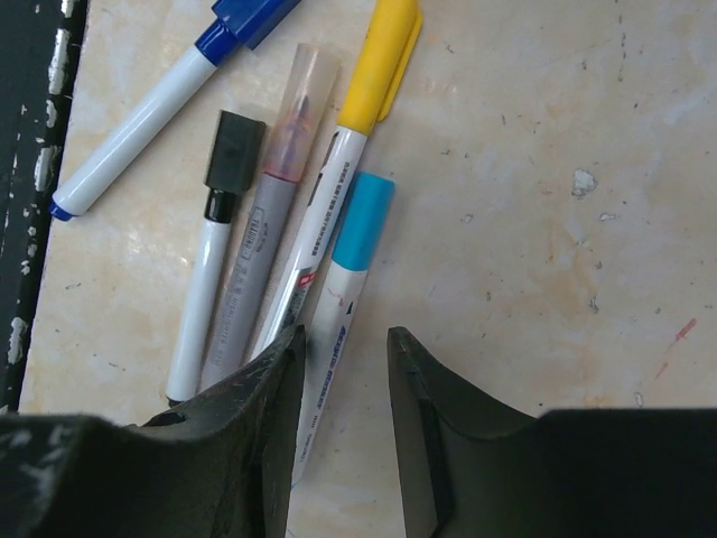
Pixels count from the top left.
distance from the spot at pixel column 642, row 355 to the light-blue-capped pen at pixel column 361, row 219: 115 mm
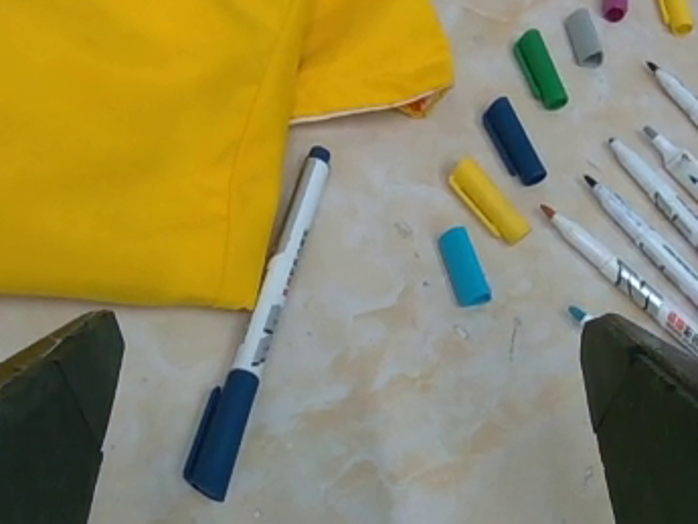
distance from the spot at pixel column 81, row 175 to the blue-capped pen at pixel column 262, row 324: 77 mm
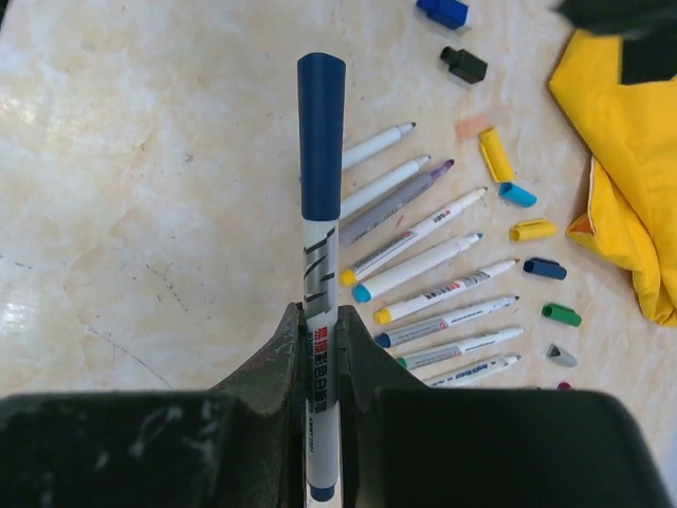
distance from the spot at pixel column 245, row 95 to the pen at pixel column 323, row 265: 145 mm
